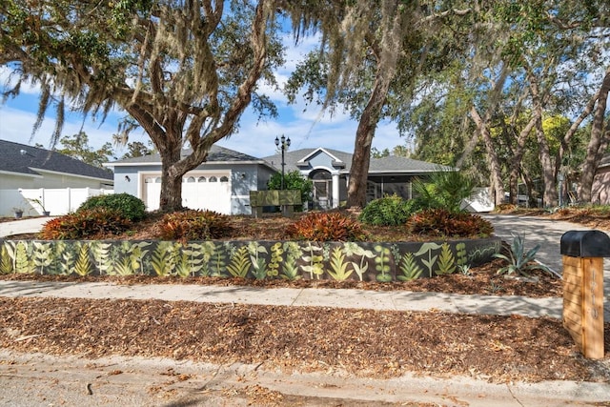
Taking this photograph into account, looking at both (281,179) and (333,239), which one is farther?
(281,179)

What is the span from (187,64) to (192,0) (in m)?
1.79

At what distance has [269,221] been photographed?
28.5 ft

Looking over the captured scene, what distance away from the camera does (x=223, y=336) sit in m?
3.82

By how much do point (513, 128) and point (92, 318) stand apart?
980 inches

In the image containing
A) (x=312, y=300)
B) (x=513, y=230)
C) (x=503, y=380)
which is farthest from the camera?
(x=513, y=230)

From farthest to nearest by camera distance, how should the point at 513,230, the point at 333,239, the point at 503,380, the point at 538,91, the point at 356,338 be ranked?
the point at 538,91, the point at 513,230, the point at 333,239, the point at 356,338, the point at 503,380

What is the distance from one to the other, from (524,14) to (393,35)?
2322 mm

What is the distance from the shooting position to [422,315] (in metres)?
4.28

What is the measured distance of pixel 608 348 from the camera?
346 cm

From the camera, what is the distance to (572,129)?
1788cm

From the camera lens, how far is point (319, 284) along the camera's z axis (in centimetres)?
590

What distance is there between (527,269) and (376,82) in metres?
5.55

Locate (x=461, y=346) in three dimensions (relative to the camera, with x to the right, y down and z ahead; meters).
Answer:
(1.52, 1.38, 3.51)

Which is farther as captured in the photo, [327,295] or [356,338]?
[327,295]

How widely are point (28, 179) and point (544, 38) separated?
25.3 meters

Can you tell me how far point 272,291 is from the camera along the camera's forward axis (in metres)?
5.56

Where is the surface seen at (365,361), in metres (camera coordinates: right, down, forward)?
(0.56, 1.47, 3.37)

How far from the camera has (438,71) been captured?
11.5 m

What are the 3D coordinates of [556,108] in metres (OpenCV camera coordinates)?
(13.11, -4.98, 18.97)

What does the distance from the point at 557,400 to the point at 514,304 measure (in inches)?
81.2

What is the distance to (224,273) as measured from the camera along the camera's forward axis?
21.1 feet

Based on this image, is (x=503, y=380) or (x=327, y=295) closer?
(x=503, y=380)
